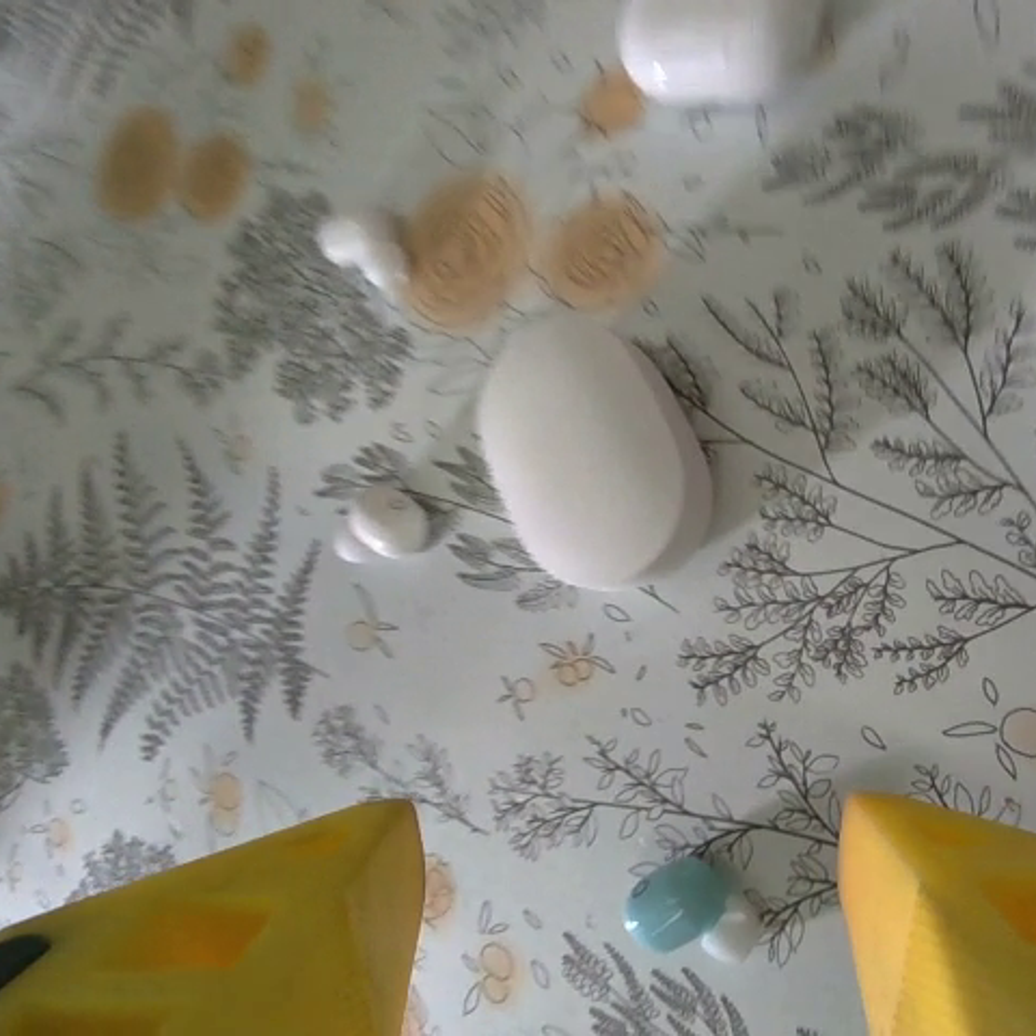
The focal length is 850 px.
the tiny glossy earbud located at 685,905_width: 2.3 cm
